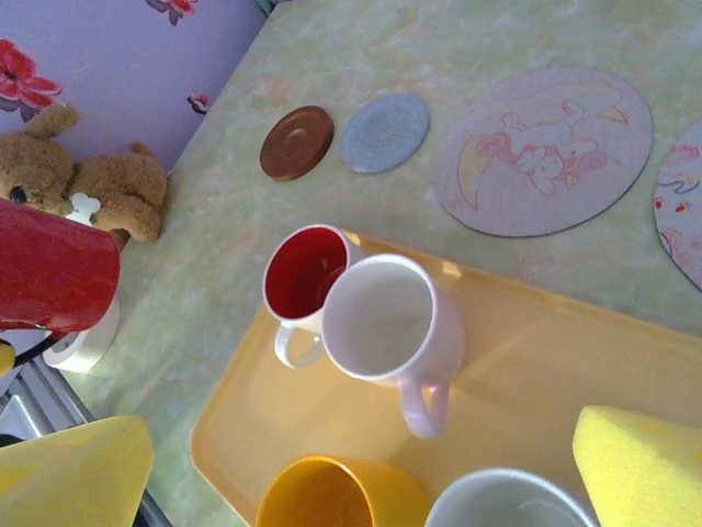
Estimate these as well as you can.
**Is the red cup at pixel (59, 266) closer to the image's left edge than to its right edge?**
yes

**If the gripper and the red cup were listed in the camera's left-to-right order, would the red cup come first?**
yes

